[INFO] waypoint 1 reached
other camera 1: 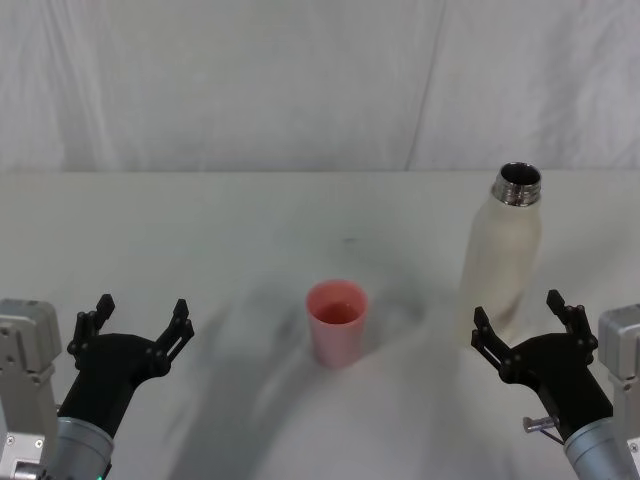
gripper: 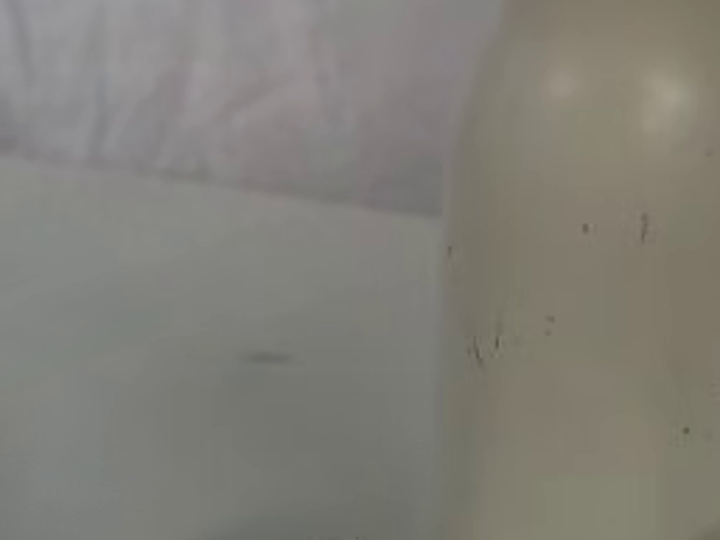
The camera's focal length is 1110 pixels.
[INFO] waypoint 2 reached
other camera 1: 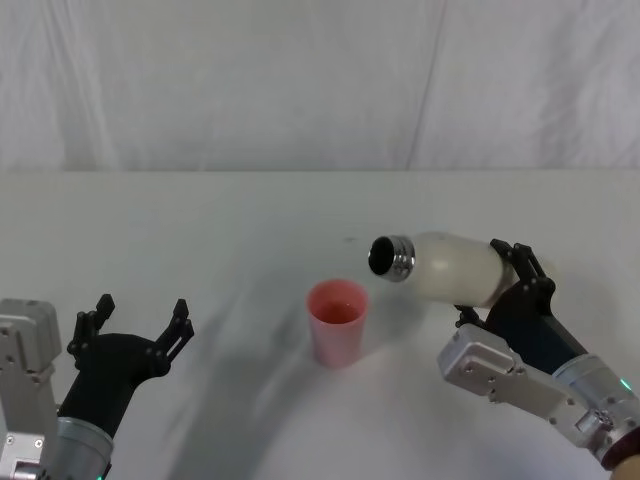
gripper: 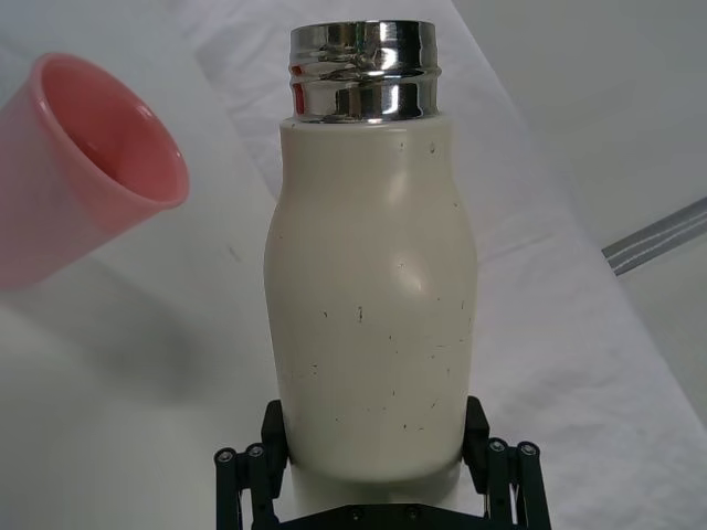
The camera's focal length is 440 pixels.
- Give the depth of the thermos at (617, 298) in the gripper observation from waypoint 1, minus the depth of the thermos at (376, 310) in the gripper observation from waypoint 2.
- 6.8 cm
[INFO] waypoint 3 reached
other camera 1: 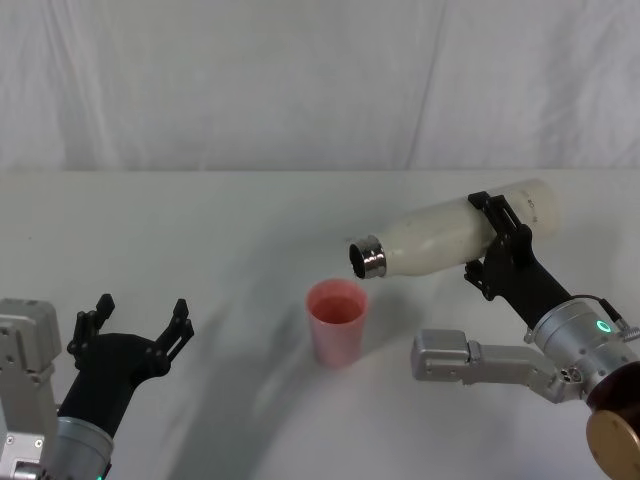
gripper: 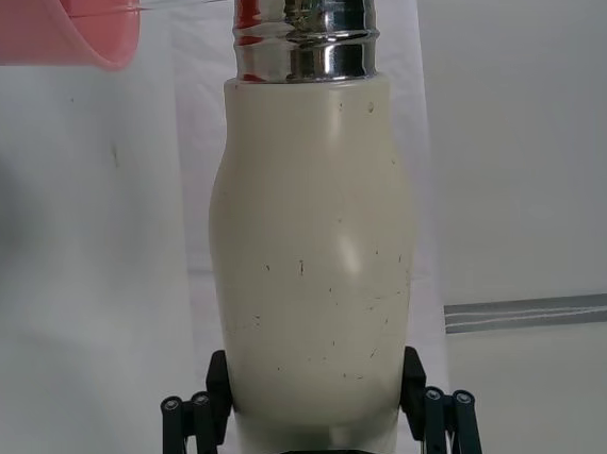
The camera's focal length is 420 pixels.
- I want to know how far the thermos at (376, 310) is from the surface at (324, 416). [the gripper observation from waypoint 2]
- 4.2 cm
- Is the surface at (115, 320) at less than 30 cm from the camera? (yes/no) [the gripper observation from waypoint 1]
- No
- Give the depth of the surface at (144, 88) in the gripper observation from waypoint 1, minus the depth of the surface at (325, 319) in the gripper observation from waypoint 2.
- 57.6 cm
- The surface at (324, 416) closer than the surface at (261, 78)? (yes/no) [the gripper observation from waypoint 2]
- Yes
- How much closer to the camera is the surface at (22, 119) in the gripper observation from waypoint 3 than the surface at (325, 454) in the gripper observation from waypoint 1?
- 19.3 cm
